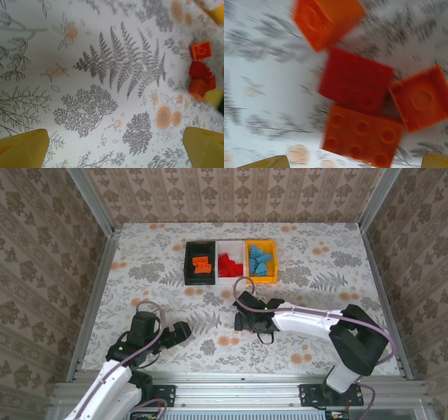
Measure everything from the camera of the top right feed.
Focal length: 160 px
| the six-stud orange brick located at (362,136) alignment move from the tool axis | Right by 0.004 metres, up by 0.009 metres |
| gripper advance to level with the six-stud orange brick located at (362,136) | 0.012 metres |
